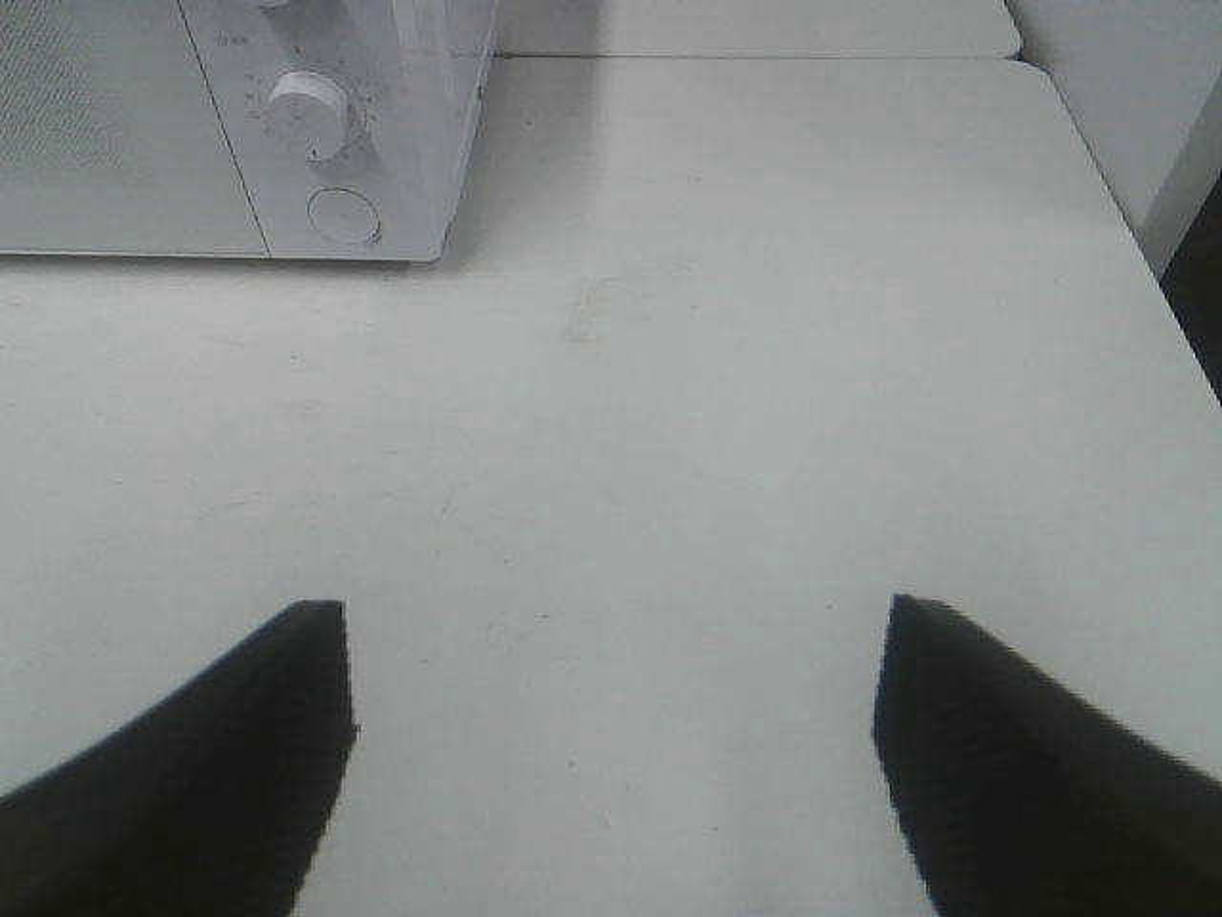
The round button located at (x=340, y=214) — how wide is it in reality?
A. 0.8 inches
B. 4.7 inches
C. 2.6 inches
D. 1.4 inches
D. 1.4 inches

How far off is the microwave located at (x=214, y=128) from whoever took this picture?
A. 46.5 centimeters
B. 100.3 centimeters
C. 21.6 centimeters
A. 46.5 centimeters

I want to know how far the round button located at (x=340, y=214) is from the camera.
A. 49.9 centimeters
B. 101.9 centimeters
A. 49.9 centimeters

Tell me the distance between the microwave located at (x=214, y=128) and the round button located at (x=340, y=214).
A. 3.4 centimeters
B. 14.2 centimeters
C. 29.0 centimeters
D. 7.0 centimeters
D. 7.0 centimeters

